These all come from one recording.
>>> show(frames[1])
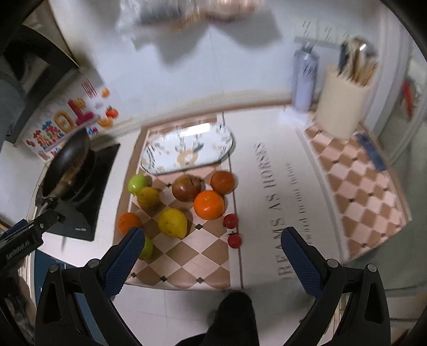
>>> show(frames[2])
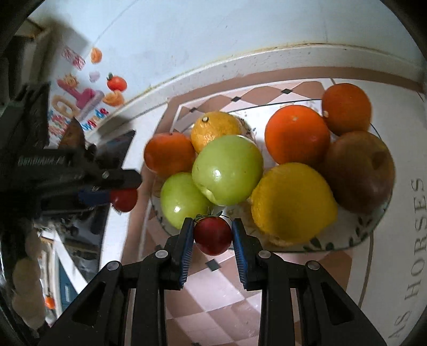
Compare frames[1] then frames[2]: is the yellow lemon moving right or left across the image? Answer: right
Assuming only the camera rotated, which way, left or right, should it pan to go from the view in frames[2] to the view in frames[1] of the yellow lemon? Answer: right
